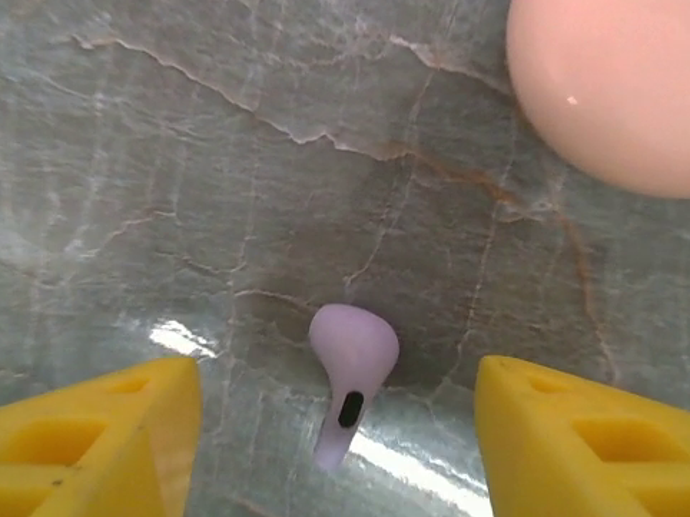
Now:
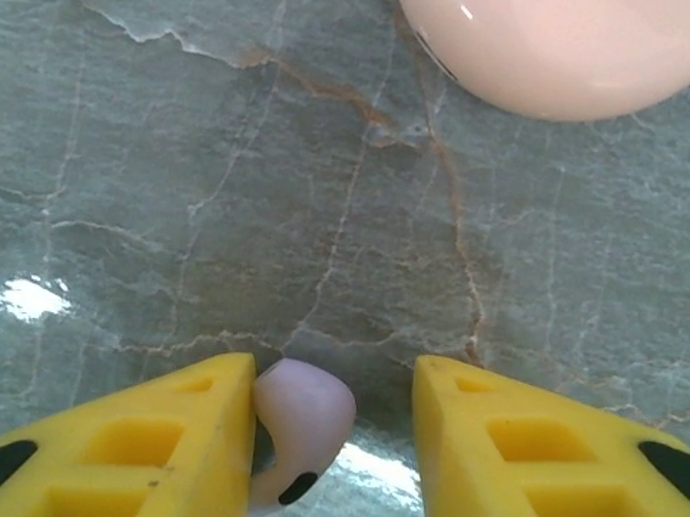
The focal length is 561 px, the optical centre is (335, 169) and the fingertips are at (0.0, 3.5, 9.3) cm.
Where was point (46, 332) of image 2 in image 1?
[231, 382]
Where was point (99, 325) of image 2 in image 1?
[273, 378]
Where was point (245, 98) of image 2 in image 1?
[388, 185]
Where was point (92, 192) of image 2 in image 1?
[266, 267]
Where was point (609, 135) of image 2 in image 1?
out of view
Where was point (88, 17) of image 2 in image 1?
[260, 127]
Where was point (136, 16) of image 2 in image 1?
[297, 123]
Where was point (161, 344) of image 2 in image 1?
[324, 395]
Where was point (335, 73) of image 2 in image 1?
[465, 160]
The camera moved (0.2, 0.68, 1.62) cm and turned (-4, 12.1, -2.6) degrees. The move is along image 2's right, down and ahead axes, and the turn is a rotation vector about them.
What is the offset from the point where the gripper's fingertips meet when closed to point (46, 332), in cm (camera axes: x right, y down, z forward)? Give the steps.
Same point in image 1: (231, 382)
Lens distortion: small
With the camera's turn undone = (231, 382) rotated by (4, -12.1, 2.6) degrees = (96, 343)
Shift in x = 96 - 46 = 50 px
Pixels from centre = 96 - 335 = -239 px
Depth = (focal length · move right - pixels from centre · move ahead) / shift = (561 · 0.2 - (-239) · 1.62) / 50 = (112.2 - (-387.18)) / 50 = 499.38 / 50 = 10.0 cm
Right of the camera = (x - centre x) · depth / focal length = (46 - 335) · 10.0 / 561 = -5.2 cm
Down from the camera = (y - centre y) · depth / focal length = (332 - 169) · 10.0 / 561 = 2.9 cm
From the fingertips = (right, down, depth) - fingertips = (-5.2, 2.9, 10.0) - (0.0, 3.5, 9.3) = (-5.2, -0.6, 0.7) cm
If I closed now, would that point be between the fingertips? no
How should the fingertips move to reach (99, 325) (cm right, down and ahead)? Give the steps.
Same point in image 1: (273, 378)
Lens distortion: small
With the camera's turn undone = (273, 378) rotated by (4, -12.1, 2.6) degrees = (142, 337)
Shift in x = 142 - 99 = 43 px
Pixels from centre = 142 - 335 = -193 px
Depth = (focal length · move right - pixels from centre · move ahead) / shift = (561 · 0.2 - (-193) · 1.62) / 43 = (112.2 - (-312.66)) / 43 = 424.86 / 43 = 9.9 cm
Right of the camera = (x - centre x) · depth / focal length = (99 - 335) · 9.9 / 561 = -4.2 cm
Down from the camera = (y - centre y) · depth / focal length = (325 - 169) · 9.9 / 561 = 2.8 cm
From the fingertips = (right, down, depth) - fingertips = (-4.2, 2.8, 9.9) - (0.0, 3.5, 9.3) = (-4.2, -0.7, 0.6) cm
If I closed now, would that point be between the fingertips? maybe
